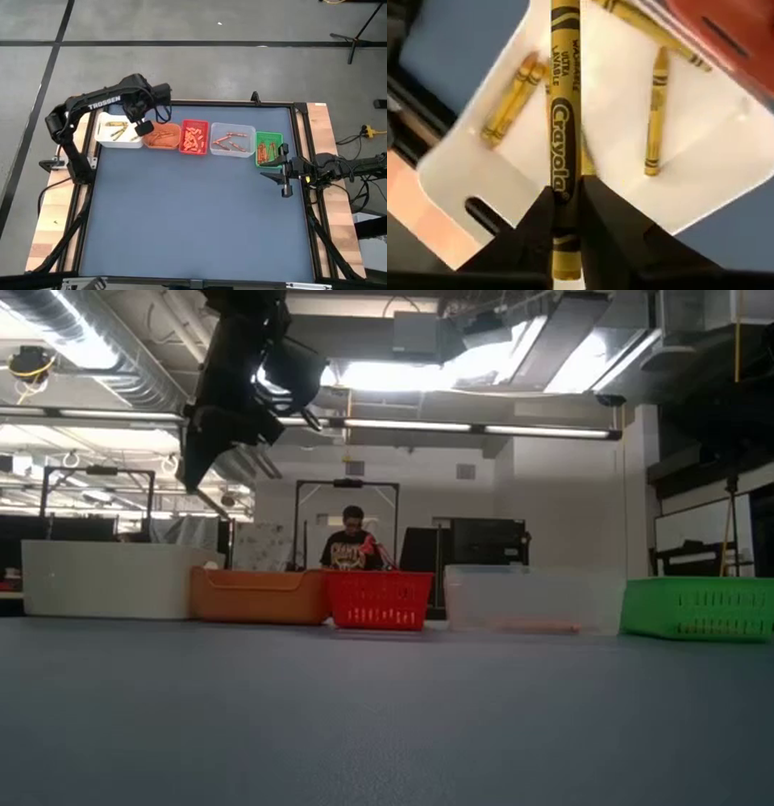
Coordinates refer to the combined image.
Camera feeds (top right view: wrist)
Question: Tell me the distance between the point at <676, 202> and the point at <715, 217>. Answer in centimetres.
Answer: 8

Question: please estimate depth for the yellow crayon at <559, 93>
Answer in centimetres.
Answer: 10

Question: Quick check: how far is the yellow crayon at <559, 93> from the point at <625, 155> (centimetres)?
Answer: 19

